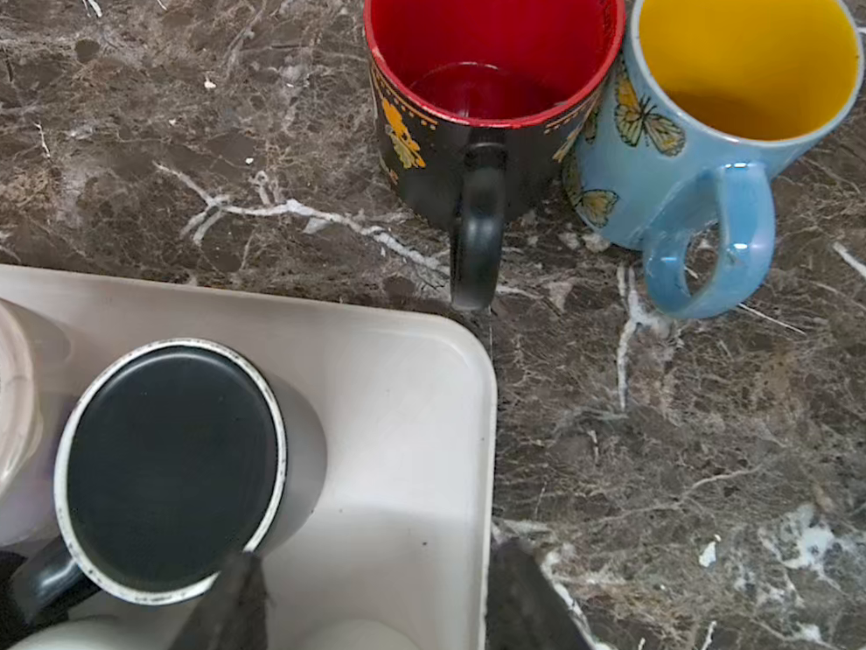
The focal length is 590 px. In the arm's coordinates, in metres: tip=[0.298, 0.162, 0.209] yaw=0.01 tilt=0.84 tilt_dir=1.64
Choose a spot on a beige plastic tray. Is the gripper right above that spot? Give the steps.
Beige plastic tray: pixel (387, 556)
Where the gripper would land: (400, 516)
Gap right in the picture ≈ -0.006 m
Gap up in the picture ≈ -0.016 m
Picture right, in the arm's axes = (cos(yaw), sin(yaw)) = (cos(0.01), sin(0.01)) = (1.000, 0.010)
Picture up, in the arm's axes = (-sin(yaw), cos(yaw)) = (-0.010, 1.000)
Move = gap right × picture right + gap up × picture up = -0.006 × (1.000, 0.010) + (-0.016) × (-0.010, 1.000) = (-0.006, -0.016) m
Goal = tip + move = (0.298, 0.162) + (-0.006, -0.016) = (0.292, 0.146) m
Length of the move = √((-0.006)² + (-0.016)²) = 0.017 m
Lined up (within 0.02 m)? 0.017 < 0.02, so yes
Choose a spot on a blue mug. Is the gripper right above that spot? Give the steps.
Blue mug: pixel (737, 71)
Where the gripper would land: (400, 516)
Gap right in the picture ≈ 0.163 m
Gap up in the picture ≈ 0.179 m
Picture right, in the arm's axes = (cos(yaw), sin(yaw)) = (cos(0.01), sin(0.01)) = (1.000, 0.010)
Picture up, in the arm's axes = (-sin(yaw), cos(yaw)) = (-0.010, 1.000)
Move = gap right × picture right + gap up × picture up = 0.163 × (1.000, 0.010) + 0.179 × (-0.010, 1.000) = (0.161, 0.181) m
Goal = tip + move = (0.298, 0.162) + (0.161, 0.181) = (0.459, 0.343) m
Length of the move = √(0.161² + 0.181²) = 0.242 m
Lined up (within 0.02 m)? 0.242 ≥ 0.02, so no
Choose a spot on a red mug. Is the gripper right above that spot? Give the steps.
Red mug: pixel (492, 17)
Where the gripper would land: (400, 516)
Gap right in the picture ≈ 0.054 m
Gap up in the picture ≈ 0.225 m
Picture right, in the arm's axes = (cos(yaw), sin(yaw)) = (cos(0.01), sin(0.01)) = (1.000, 0.010)
Picture up, in the arm's axes = (-sin(yaw), cos(yaw)) = (-0.010, 1.000)
Move = gap right × picture right + gap up × picture up = 0.054 × (1.000, 0.010) + 0.225 × (-0.010, 1.000) = (0.052, 0.226) m
Goal = tip + move = (0.298, 0.162) + (0.052, 0.226) = (0.350, 0.388) m
Length of the move = √(0.052² + 0.226²) = 0.232 m
Lined up (within 0.02 m)? 0.232 ≥ 0.02, so no
